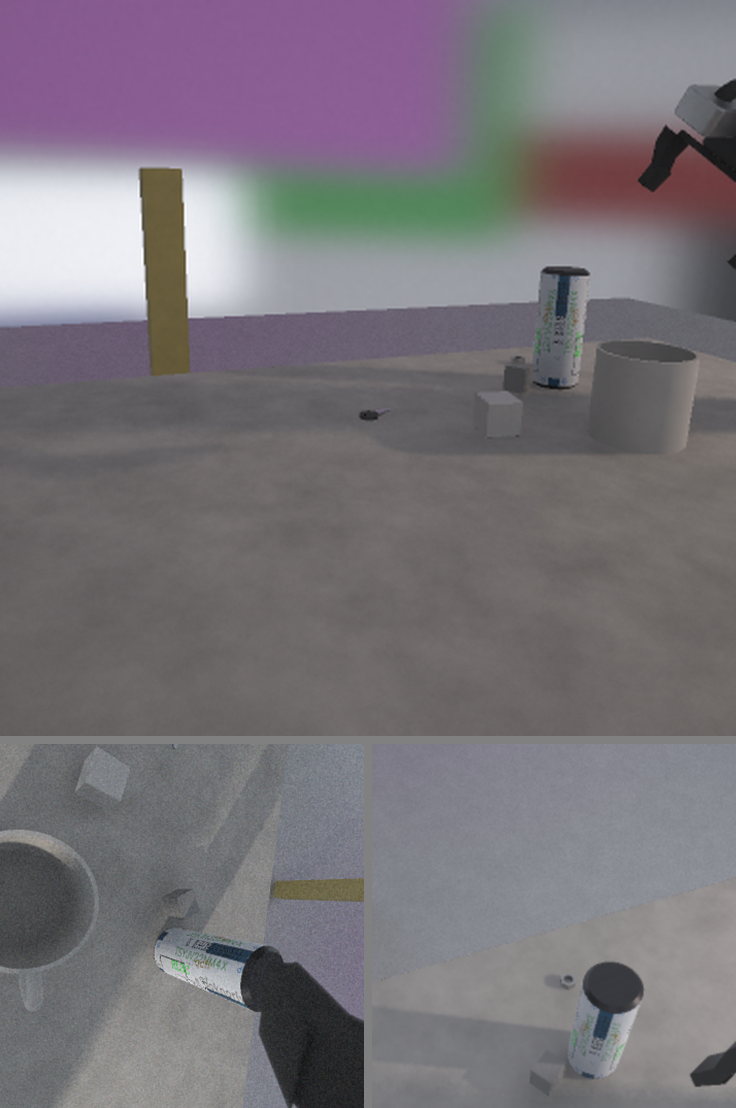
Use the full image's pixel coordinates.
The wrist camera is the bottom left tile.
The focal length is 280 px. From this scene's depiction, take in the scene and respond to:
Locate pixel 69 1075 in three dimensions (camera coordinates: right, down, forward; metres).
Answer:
(-0.110, 0.144, 0.276)

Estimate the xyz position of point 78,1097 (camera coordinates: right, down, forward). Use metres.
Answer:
(-0.103, 0.169, 0.284)

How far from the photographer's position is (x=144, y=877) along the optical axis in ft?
0.988

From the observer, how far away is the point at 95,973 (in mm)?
280

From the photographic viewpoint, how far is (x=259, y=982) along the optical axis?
0.721 feet

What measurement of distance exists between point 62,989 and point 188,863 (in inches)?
7.62

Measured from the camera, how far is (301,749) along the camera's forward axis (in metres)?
1.751

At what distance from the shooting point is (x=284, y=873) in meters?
1.767

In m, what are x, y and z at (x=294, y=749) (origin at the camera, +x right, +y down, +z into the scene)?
(0.681, -1.082, 1.708)

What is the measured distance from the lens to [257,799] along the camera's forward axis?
0.395m

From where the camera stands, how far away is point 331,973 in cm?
224.5

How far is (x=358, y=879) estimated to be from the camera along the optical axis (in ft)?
4.474

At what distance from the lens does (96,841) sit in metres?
0.265
